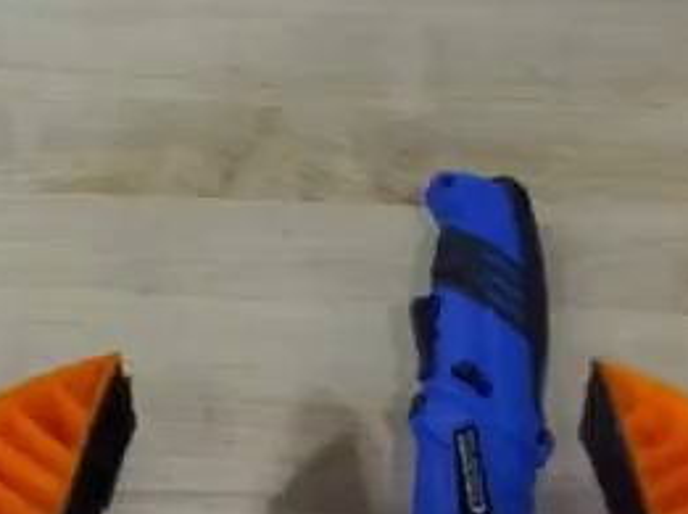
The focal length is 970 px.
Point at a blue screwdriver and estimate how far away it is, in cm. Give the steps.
Pixel: (478, 314)
Opposite edges: (417, 469), (539, 469)
Apparent size = 539 − 417 = 122 px
Real size ≈ 4.7 cm
Depth = focal length × real size / apparent size = 970 × 4.7 / 122 = 37.4 cm
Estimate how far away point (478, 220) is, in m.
0.39
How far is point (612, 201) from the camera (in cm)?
42.8
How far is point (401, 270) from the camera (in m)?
0.42
